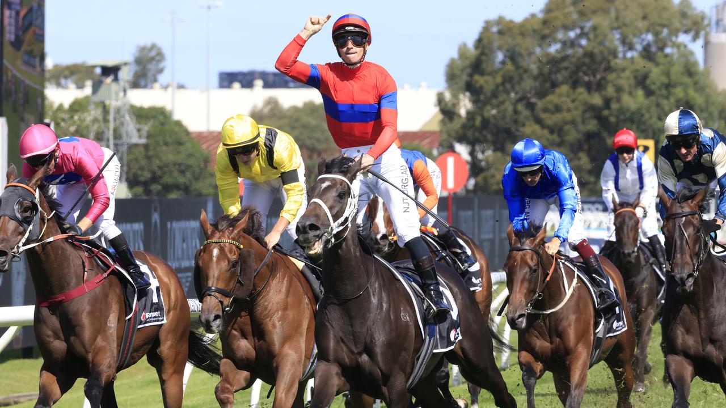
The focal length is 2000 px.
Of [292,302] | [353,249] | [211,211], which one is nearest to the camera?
[353,249]

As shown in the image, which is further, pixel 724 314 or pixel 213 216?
pixel 213 216

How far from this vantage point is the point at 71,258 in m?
11.7

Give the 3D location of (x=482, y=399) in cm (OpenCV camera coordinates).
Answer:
(107, 175, 1791)

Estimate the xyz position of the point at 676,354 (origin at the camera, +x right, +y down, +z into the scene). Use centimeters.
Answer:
(197, 95, 1259)

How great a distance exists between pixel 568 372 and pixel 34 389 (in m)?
8.51

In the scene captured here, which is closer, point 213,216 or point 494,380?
point 494,380

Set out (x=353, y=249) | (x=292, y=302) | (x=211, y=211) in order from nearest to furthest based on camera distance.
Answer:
(x=353, y=249), (x=292, y=302), (x=211, y=211)

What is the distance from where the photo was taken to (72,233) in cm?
1179

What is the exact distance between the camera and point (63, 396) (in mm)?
19672

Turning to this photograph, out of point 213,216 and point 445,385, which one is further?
point 213,216

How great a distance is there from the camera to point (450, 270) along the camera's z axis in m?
12.7

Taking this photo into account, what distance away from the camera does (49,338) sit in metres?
11.5

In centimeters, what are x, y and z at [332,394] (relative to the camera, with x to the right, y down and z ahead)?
(-15, 94, 990)

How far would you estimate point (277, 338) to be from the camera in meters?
11.9

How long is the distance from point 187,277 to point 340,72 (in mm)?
14720

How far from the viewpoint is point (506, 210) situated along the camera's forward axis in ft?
157

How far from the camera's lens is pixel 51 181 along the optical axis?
41.3ft

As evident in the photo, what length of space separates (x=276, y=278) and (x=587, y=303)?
2734mm

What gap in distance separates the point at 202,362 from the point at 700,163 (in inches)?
145

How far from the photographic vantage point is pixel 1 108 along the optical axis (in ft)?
84.2

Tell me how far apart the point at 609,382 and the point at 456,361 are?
6.55 m

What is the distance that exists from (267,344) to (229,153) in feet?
4.19
